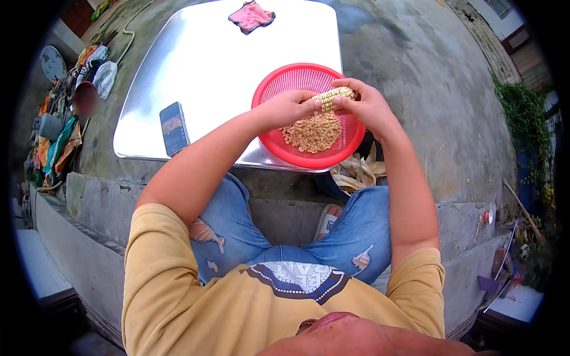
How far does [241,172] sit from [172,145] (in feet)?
1.77

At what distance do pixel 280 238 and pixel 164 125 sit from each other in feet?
2.00

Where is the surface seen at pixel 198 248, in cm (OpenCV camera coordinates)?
(-18.0, 14.9, 31.6)

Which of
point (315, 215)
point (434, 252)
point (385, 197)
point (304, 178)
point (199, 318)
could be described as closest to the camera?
point (199, 318)

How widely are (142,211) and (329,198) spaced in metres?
0.88

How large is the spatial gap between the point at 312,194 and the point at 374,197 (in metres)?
0.59

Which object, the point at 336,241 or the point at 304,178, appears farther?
the point at 304,178

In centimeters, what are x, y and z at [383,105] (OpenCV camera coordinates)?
(16.9, -12.2, 27.4)

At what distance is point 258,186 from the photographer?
0.96 meters

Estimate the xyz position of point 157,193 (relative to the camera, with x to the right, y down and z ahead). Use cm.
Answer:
(-18.6, 2.8, 21.2)

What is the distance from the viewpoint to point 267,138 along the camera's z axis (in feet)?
1.21

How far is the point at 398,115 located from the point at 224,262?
128.5 centimetres

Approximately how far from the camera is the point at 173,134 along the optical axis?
1.394 feet

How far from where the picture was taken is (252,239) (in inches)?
15.65

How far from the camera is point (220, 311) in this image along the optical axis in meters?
0.15

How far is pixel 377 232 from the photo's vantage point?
0.35 meters

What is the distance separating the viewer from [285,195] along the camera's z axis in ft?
3.15

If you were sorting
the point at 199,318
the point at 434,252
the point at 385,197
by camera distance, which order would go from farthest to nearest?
the point at 385,197 > the point at 434,252 > the point at 199,318

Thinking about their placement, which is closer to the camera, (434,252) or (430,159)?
(434,252)

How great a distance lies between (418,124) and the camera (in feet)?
3.41

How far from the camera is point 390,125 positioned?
269 mm

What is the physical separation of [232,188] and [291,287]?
0.747ft

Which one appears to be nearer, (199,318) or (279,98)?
(199,318)
